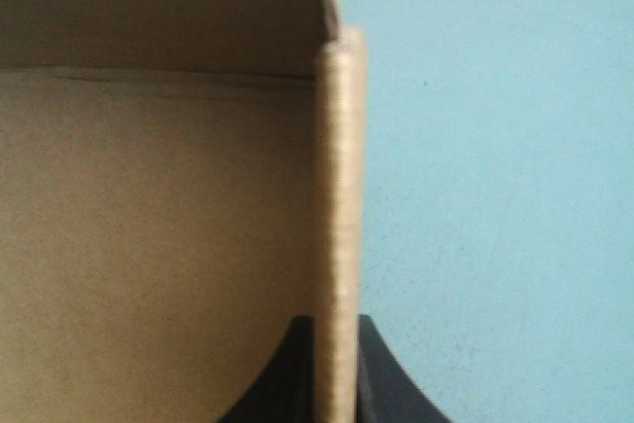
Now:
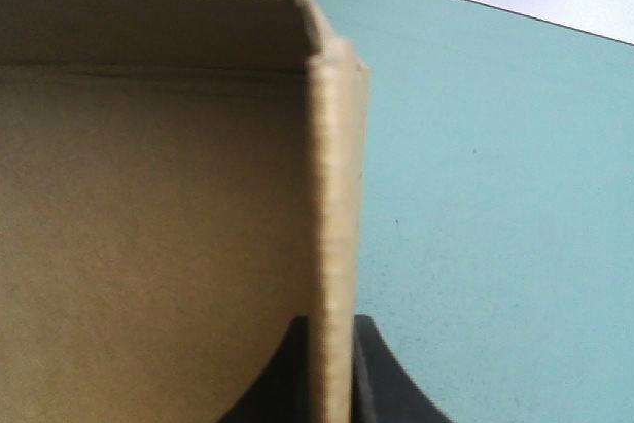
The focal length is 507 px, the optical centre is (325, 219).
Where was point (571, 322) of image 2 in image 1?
[517, 266]
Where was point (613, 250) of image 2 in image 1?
[564, 191]
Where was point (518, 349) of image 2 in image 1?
[462, 294]
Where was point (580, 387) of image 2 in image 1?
[523, 331]
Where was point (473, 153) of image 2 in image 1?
[424, 83]
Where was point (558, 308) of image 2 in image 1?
[504, 251]
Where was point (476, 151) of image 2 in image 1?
[427, 81]
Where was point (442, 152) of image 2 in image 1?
[390, 81]
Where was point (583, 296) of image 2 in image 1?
[530, 239]
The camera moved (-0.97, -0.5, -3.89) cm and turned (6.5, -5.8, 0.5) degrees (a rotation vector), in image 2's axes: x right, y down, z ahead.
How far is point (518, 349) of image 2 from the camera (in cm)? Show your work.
Match in image 1: (462, 294)
Lens distortion: small
With the camera's turn undone = (462, 294) rotated by (-6.5, 5.8, -0.5) degrees = (524, 356)
Parallax in y = 356 - 349 = 7 px, too small to triangulate
Estimated depth: about 37.1 cm
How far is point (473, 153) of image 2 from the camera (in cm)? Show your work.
Match in image 1: (424, 83)
Lens distortion: small
With the camera's turn undone = (424, 83) rotated by (-6.5, 5.8, -0.5) degrees = (475, 139)
Parallax in y = 139 - 153 = -14 px
Pixels from centre = 139 - 219 = -80 px
Depth = (focal length * move down - pixels from centre * move ahead) / parallax = (507 * (-0.5) - (-80) * (-3.89)) / (-14) = (-253.5 - 311.2) / (-14) = -564.7 / (-14) = 40.3 cm
